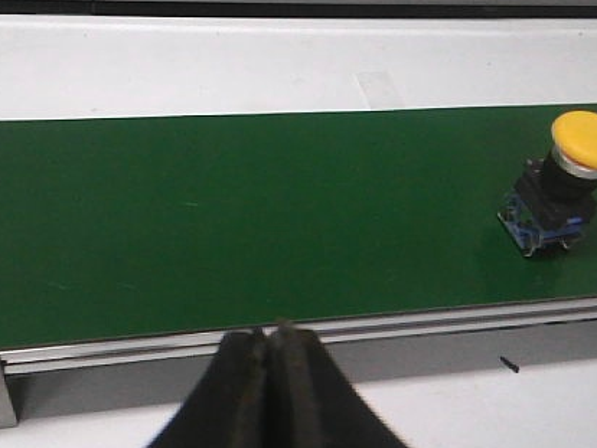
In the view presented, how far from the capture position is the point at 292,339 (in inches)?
4.34

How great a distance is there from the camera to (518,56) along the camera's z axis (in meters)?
0.628

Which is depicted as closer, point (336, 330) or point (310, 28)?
point (336, 330)

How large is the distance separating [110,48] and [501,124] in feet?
0.996

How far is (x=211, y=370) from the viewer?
0.102 meters

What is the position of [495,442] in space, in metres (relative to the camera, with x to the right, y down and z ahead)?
(0.106, 0.119, 0.393)

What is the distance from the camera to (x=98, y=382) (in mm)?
378

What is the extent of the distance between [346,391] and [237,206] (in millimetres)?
292

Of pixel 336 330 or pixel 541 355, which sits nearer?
pixel 336 330

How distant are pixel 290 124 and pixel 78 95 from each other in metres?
0.180

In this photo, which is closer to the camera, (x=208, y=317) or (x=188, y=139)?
(x=208, y=317)

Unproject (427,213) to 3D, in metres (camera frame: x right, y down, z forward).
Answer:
(0.072, -0.006, 0.400)

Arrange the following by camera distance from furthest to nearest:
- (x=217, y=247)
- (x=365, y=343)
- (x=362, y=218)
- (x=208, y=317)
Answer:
(x=365, y=343) > (x=362, y=218) > (x=217, y=247) > (x=208, y=317)

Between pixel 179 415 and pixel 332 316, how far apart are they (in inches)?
10.26

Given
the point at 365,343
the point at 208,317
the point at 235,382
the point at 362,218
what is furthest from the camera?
the point at 365,343

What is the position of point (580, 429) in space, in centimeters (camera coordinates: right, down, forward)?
(15.6, 11.5, 40.5)

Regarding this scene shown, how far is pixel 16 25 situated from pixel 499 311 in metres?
0.428

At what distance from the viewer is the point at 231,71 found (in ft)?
1.835

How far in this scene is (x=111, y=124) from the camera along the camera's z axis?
1.341 feet

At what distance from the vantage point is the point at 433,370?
1.363 ft

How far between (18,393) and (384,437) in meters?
0.327

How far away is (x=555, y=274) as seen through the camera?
0.384 metres

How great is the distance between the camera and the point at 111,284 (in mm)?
338
